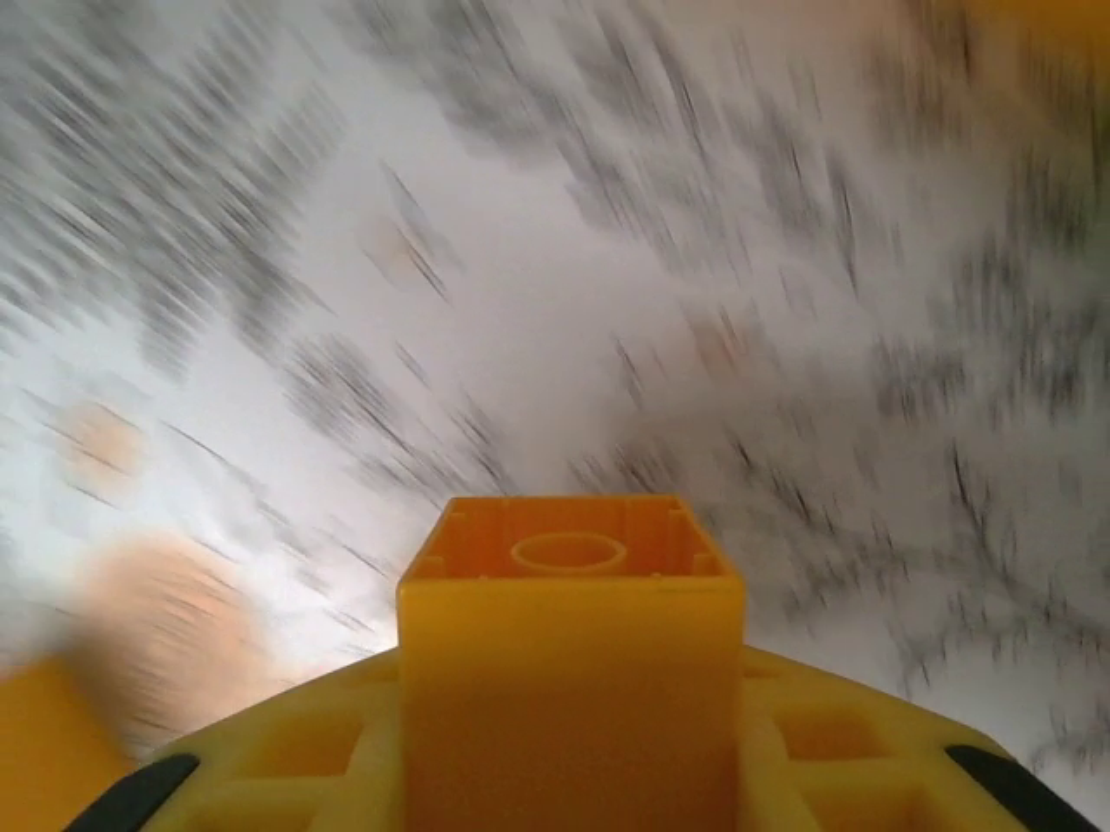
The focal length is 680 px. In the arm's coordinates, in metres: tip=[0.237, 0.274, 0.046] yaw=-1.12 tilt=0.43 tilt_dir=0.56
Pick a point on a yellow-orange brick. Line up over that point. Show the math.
Yellow-orange brick: at (569, 635)
Where the gripper would land: (568, 673)
Gap right in the picture ≈ 0.001 m
Gap up in the picture ≈ 0.016 m
Picture right, in the arm's axes = (cos(yaw), sin(yaw)) = (cos(-1.12), sin(-1.12)) = (0.436, -0.900)
Picture up, in the arm's axes = (-sin(yaw), cos(yaw)) = (0.900, 0.436)
Move = gap right * picture right + gap up * picture up = 0.001 * (0.436, -0.900) + 0.016 * (0.900, 0.436) = (0.015, 0.006) m
New position = tip + move = (0.237, 0.274) + (0.015, 0.006) = (0.252, 0.280) m
Length of the move = sqrt(0.015^2 + 0.006^2) = 0.016 m
Lined up before the move (within 0.02 m)? 0.016 < 0.02, so yes
